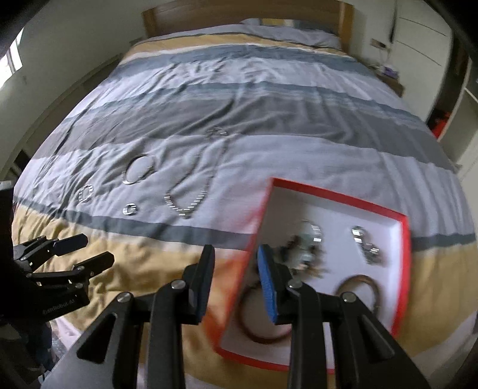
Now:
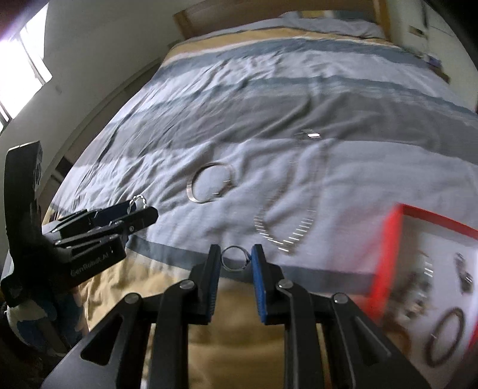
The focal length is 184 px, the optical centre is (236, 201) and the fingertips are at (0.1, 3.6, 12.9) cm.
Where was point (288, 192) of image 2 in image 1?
[193, 174]
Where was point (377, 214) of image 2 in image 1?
[264, 189]
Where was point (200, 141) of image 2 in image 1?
[136, 137]
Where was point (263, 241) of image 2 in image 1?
[169, 209]
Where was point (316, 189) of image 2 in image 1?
[214, 171]
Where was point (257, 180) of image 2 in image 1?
[171, 166]
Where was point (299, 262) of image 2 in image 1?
[192, 223]
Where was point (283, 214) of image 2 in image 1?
[185, 190]
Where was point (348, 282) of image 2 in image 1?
[230, 239]
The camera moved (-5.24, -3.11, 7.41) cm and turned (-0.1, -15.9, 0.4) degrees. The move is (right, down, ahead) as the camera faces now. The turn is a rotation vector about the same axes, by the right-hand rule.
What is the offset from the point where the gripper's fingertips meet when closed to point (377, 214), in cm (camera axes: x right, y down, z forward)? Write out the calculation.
Match in image 1: (264, 189)
Lens distortion: too large to triangulate
Depth by eye ≈ 15.9 cm
Right of the camera ≈ 15.7 cm
Down from the camera ≈ 1.4 cm
Offset = (right, down, depth) − fingertips = (15.7, 1.4, 15.9) − (0.1, 3.6, 12.9) = (15.6, -2.2, 3.0) cm
Is that point where the fingertips would close? no
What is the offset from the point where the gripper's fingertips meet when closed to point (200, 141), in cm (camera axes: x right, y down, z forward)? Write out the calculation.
Match in image 1: (136, 137)
Lens distortion: too large to triangulate
Depth by eye ≈ 31.2 cm
Right of the camera ≈ -6.4 cm
Down from the camera ≈ -10.6 cm
Offset = (right, down, depth) − fingertips = (-6.4, -10.6, 31.2) − (0.1, 3.6, 12.9) = (-6.5, -14.2, 18.3) cm
Is that point where the fingertips would close? no
